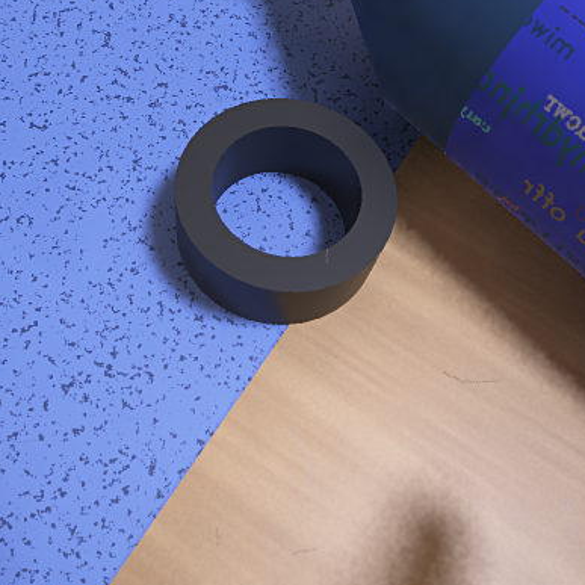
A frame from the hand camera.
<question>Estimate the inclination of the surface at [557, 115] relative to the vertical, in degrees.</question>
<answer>21°.</answer>
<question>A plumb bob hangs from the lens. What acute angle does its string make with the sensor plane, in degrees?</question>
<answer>66°.</answer>
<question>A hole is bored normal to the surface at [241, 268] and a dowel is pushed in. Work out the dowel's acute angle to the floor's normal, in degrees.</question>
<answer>0°.</answer>
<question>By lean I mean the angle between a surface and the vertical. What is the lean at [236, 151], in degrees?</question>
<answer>1°.</answer>
